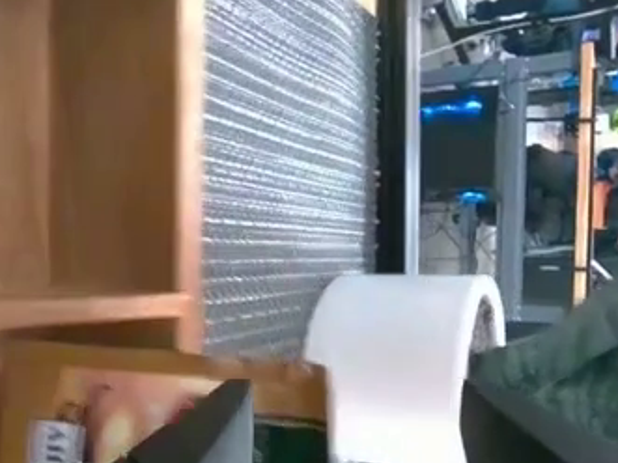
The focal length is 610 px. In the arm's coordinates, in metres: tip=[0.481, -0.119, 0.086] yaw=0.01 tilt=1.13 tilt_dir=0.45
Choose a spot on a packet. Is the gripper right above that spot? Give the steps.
Packet: at (75, 456)
Going straight down, the gripper lands at: (300, 396)
Offset right in the image ~ -0.014 m
Offset up in the image ~ -0.013 m
Image right, in the arm's axes = (cos(yaw), sin(yaw)) = (cos(0.01), sin(0.01)) = (1.000, 0.010)
Image up, in the arm's axes = (-sin(yaw), cos(yaw)) = (-0.010, 1.000)
Move = offset right * image right + offset up * image up = -0.014 * (1.000, 0.010) + (-0.013) * (-0.010, 1.000) = (-0.014, -0.013) m
New position = tip + move = (0.481, -0.119) + (-0.014, -0.013) = (0.467, -0.132) m
Length of the move = sqrt((-0.014)**2 + (-0.013)**2) = 0.019 m
Lined up (within 0.02 m)? 0.019 < 0.02, so yes
